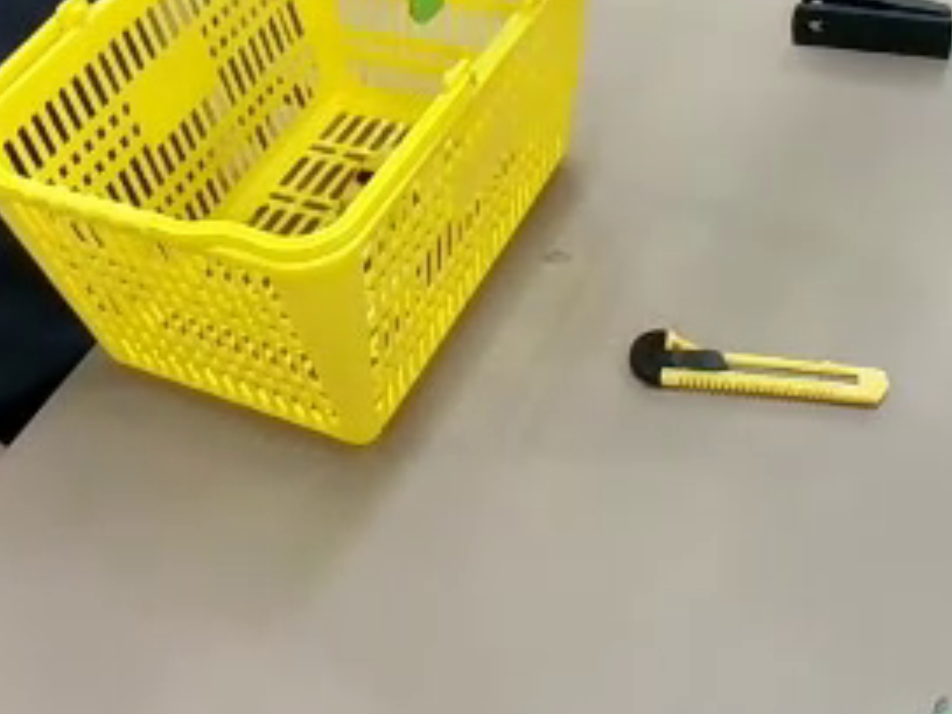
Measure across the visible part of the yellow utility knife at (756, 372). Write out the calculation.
True size ≈ 14.5 cm
Endpoints: (630, 354), (887, 391)
Apparent size = √((887 − 630)² + (391 − 354)²) = 260 px
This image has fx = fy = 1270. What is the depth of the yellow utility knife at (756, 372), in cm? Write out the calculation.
Depth = focal length × true size ÷ apparent size = 1270 × 14.5 ÷ 260 = 70.8 cm
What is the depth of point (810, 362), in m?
0.70
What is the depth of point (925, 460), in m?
0.65
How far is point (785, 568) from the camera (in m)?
0.62
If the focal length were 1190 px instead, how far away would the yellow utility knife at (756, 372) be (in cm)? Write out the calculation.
Depth = focal length × true size ÷ apparent size = 1190 × 14.5 ÷ 260 = 66.4 cm
